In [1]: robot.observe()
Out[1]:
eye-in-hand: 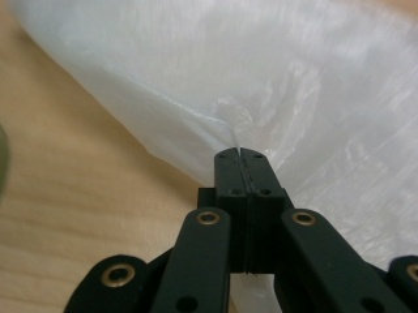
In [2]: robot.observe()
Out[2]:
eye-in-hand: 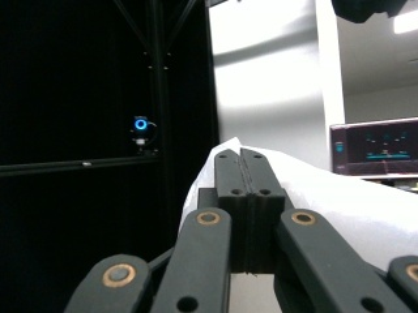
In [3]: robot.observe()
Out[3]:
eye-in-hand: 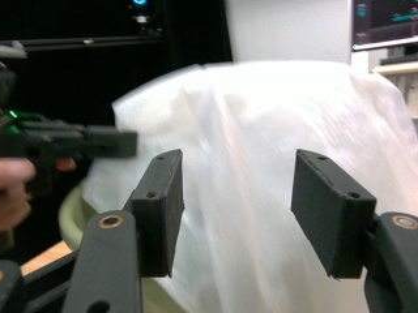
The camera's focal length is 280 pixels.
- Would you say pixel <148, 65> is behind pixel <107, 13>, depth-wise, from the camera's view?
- yes
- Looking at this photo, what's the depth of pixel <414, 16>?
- 1432 mm
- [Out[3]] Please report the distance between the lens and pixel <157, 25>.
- 1494 mm
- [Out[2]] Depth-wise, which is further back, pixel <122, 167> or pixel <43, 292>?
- pixel <122, 167>
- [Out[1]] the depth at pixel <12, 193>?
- 134 mm
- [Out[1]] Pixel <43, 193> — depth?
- 134 mm
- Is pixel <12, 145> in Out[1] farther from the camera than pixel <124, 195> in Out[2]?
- no
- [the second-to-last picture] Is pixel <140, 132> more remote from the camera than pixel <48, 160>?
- yes
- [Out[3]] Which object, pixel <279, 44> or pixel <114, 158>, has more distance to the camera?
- pixel <279, 44>
